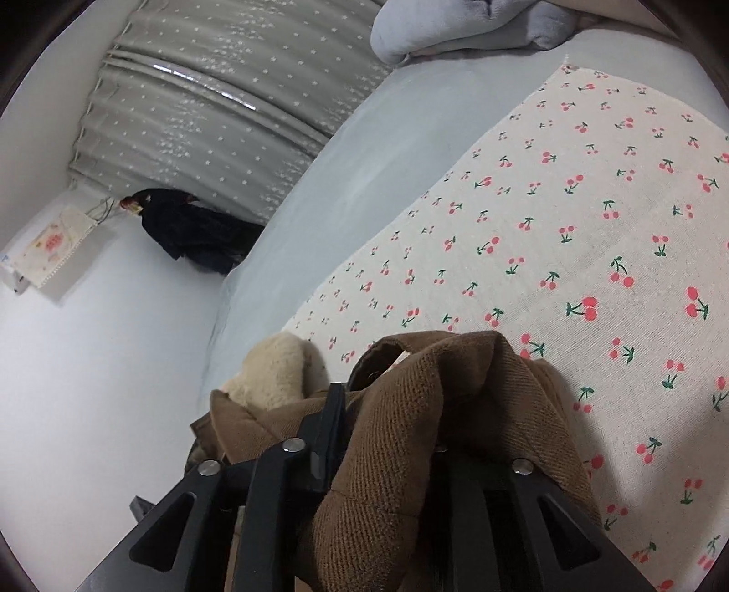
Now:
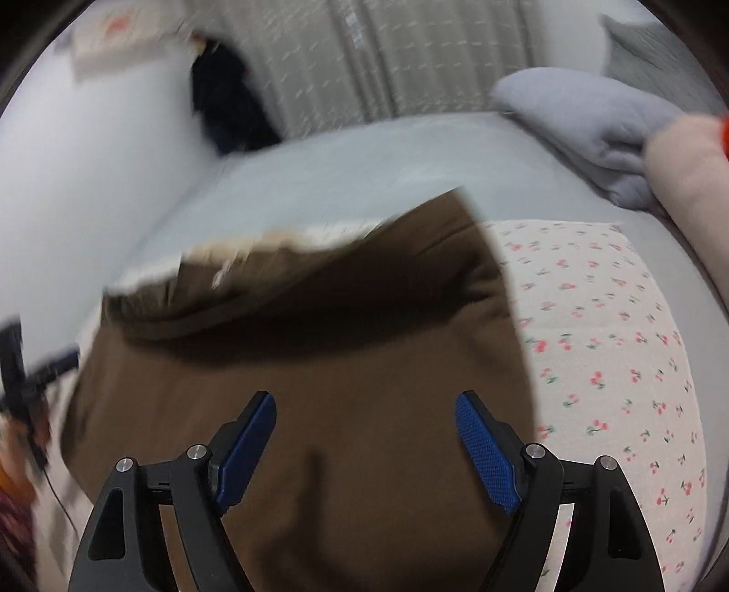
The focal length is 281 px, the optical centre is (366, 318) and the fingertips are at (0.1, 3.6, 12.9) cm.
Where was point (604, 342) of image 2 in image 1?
[672, 229]
